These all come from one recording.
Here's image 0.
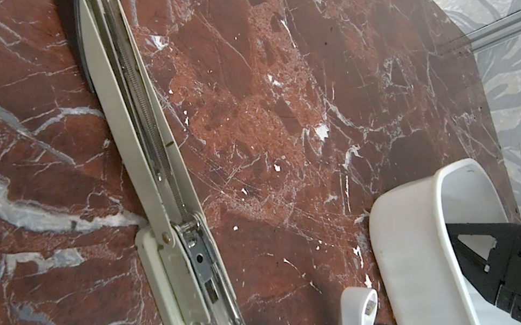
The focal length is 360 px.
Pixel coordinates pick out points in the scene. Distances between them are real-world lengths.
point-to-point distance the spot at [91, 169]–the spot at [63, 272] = 5 centimeters.
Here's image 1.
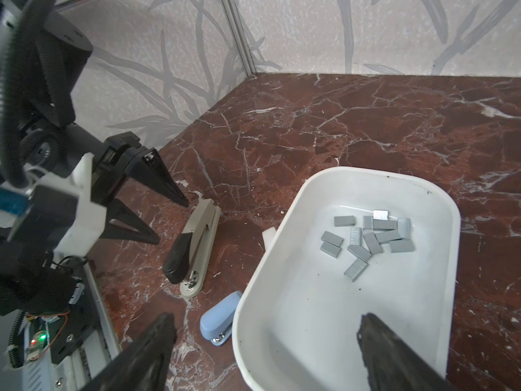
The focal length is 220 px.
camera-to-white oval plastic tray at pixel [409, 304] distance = 23 centimeters.
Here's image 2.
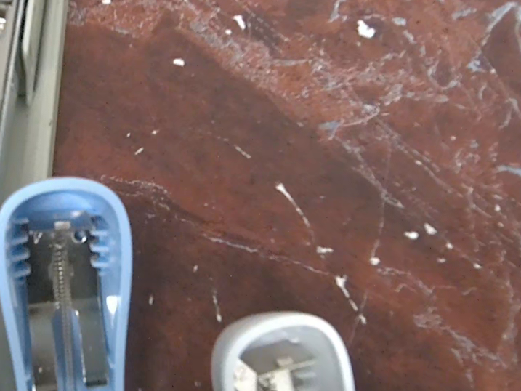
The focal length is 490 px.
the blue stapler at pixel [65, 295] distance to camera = 10 centimeters.
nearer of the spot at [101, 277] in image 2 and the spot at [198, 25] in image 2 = The spot at [101, 277] in image 2.
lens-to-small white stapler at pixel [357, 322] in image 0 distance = 25 centimeters.
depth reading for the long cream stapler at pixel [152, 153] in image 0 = 18 centimeters.
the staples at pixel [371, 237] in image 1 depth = 28 centimeters.
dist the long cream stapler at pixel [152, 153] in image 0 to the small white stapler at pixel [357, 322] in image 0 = 16 centimeters.
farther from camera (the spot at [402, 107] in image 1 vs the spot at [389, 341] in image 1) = The spot at [402, 107] in image 1.
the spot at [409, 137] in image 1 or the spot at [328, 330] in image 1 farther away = The spot at [409, 137] in image 1.
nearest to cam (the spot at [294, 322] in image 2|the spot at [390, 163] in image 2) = The spot at [294, 322] in image 2.
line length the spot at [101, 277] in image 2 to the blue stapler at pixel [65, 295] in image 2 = 1 centimeter.
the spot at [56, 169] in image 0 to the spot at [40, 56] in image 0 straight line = 6 centimeters.
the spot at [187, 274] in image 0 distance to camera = 17 centimeters.
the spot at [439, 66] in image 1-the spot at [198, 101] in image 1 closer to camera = The spot at [439, 66] in image 1.
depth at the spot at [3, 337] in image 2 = 10 centimeters.
